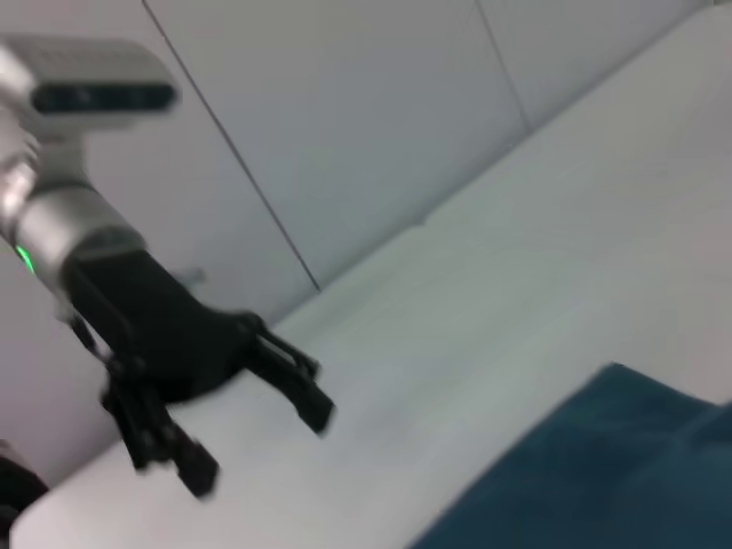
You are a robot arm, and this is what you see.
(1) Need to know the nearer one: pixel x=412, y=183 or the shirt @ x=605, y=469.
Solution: The shirt @ x=605, y=469.
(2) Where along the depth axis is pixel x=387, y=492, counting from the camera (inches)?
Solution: I'd say 19.1 inches.
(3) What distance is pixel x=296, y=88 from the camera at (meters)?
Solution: Maybe 0.853 meters.
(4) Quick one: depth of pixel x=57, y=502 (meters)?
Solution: Somewhere near 0.744 meters.
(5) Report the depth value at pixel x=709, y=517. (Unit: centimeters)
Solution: About 34.9 centimeters from the camera.
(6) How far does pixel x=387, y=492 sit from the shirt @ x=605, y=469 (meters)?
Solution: My estimate is 0.153 meters.
